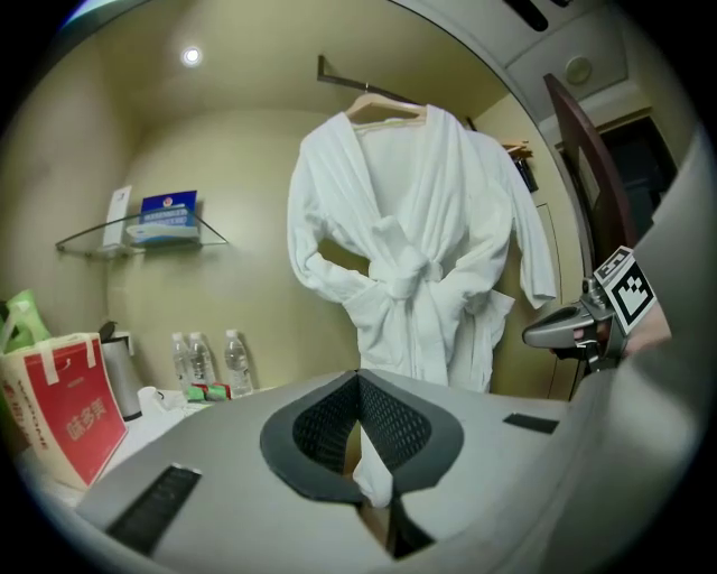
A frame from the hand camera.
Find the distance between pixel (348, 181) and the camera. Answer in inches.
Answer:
12.7
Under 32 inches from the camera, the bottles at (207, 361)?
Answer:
yes
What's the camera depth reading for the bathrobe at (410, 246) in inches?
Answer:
10.1
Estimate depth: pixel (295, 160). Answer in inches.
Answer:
21.3
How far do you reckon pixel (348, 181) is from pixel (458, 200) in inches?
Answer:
9.6
